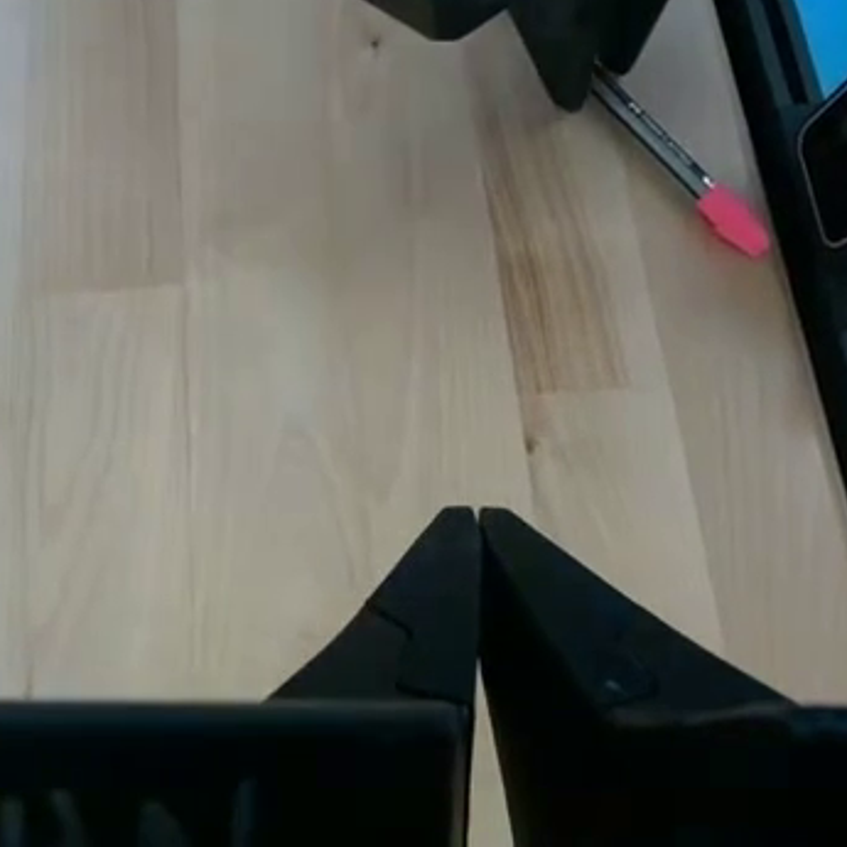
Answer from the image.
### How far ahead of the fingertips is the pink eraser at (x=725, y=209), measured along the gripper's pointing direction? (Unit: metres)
0.166 m

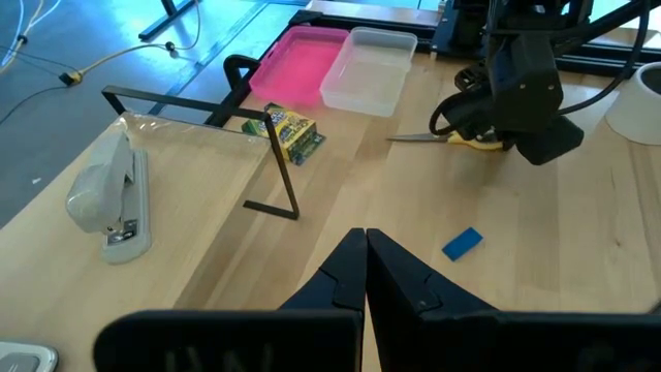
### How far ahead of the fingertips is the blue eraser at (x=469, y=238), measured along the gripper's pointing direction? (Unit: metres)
0.272 m

